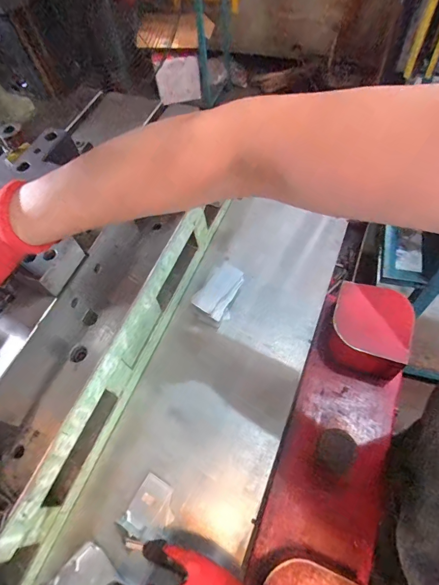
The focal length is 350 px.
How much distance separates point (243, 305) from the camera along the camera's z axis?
1.905ft

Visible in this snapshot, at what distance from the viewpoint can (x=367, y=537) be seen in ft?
1.62

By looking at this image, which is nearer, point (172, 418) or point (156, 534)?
point (156, 534)

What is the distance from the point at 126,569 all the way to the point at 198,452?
0.490ft

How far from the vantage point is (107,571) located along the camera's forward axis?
42.0 cm

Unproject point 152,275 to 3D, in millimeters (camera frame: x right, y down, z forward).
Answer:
(-91, -23, 487)

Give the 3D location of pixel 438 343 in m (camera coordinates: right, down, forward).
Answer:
(0.831, 0.195, 1.348)

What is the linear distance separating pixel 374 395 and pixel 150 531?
0.40m

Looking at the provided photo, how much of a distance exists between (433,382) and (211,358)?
43.74 inches

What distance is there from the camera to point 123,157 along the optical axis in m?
0.26

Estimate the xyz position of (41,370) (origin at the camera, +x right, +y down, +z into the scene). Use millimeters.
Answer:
(-203, 89, 404)

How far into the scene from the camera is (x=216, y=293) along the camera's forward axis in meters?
0.55

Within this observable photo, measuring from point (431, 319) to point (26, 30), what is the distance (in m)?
1.50

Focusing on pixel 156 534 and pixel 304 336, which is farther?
pixel 304 336

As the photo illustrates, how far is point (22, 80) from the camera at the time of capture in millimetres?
400

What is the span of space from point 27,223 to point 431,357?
4.794 feet

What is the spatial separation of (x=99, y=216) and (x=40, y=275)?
0.12m

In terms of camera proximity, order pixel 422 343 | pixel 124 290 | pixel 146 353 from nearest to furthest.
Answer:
pixel 124 290, pixel 146 353, pixel 422 343

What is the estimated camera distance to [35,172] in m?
0.52

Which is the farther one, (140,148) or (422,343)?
(422,343)

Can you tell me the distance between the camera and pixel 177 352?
54.5cm

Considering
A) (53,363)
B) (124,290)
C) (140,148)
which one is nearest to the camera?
(140,148)

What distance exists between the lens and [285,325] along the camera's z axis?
558 mm
